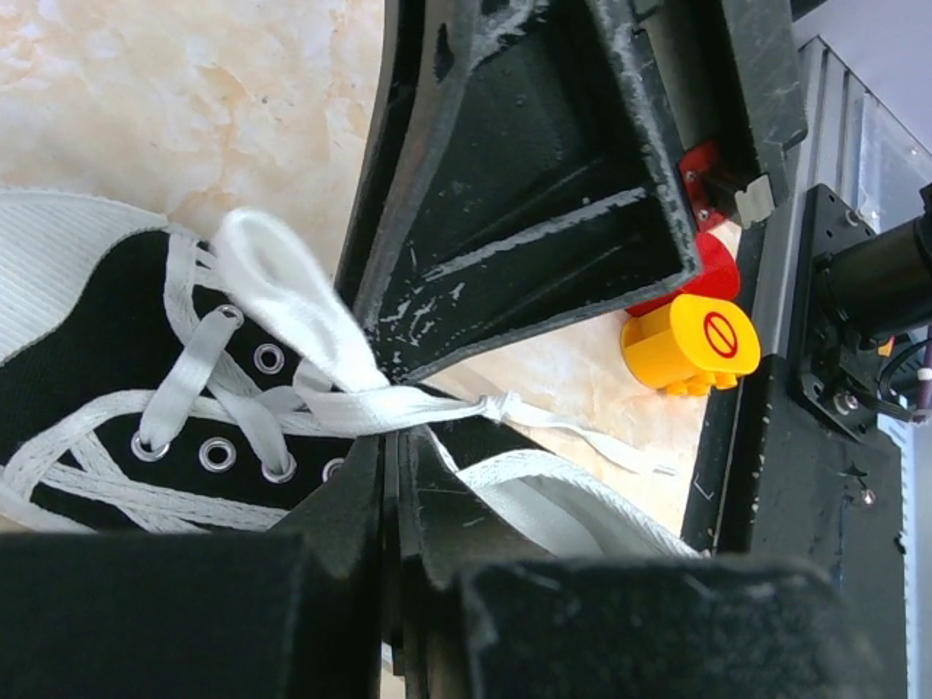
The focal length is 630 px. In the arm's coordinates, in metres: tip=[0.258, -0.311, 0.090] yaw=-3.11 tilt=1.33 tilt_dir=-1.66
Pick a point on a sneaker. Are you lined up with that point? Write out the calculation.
Sneaker: at (109, 367)
Going straight down, the gripper lands at: (299, 492)
Error right in the image ~ -0.064 m
Error up in the image ~ 0.017 m
Image right, in the arm's axes = (cos(yaw), sin(yaw)) = (cos(-3.11), sin(-3.11)) = (-1.000, -0.032)
Image up, in the arm's axes = (-sin(yaw), cos(yaw)) = (0.032, -1.000)
Move = error right * image right + error up * image up = -0.064 * (-1.000, -0.032) + 0.017 * (0.032, -1.000) = (0.065, -0.015) m
New position = tip + move = (0.258, -0.311) + (0.065, -0.015) = (0.323, -0.326) m
Length of the move = sqrt(0.065**2 + (-0.015)**2) = 0.067 m
Lined up (within 0.02 m)? 0.067 >= 0.02, so no
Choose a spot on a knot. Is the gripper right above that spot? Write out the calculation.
Knot: at (511, 399)
Going straight down, the gripper lands at: (299, 492)
Error right in the image ~ 0.084 m
Error up in the image ~ 0.044 m
Image right, in the arm's axes = (cos(yaw), sin(yaw)) = (cos(-3.11), sin(-3.11)) = (-1.000, -0.032)
Image up, in the arm's axes = (-sin(yaw), cos(yaw)) = (0.032, -1.000)
Move = error right * image right + error up * image up = 0.084 * (-1.000, -0.032) + 0.044 * (0.032, -1.000) = (-0.083, -0.047) m
New position = tip + move = (0.258, -0.311) + (-0.083, -0.047) = (0.175, -0.358) m
Length of the move = sqrt((-0.083)**2 + (-0.047)**2) = 0.095 m
Lined up (within 0.02 m)? 0.095 >= 0.02, so no
